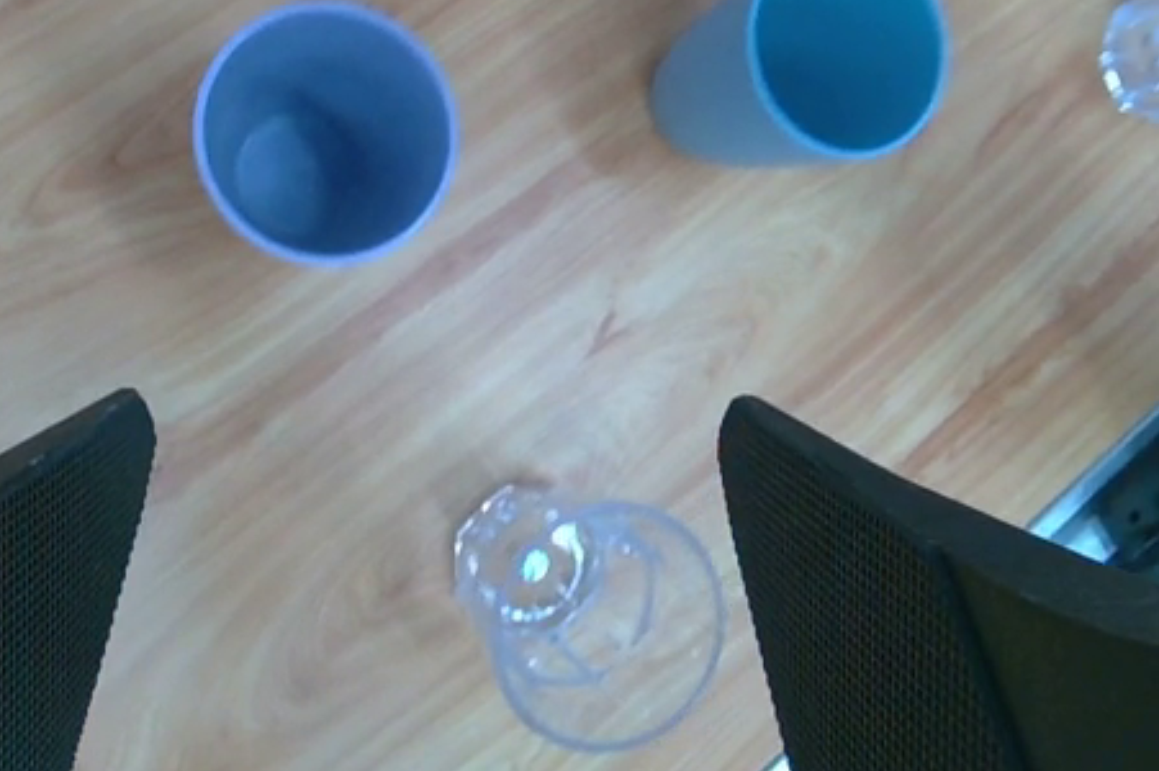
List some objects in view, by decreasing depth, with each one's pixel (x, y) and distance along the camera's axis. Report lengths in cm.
- clear glass: [602, 625]; 42.7 cm
- light blue cup: [325, 132]; 39.9 cm

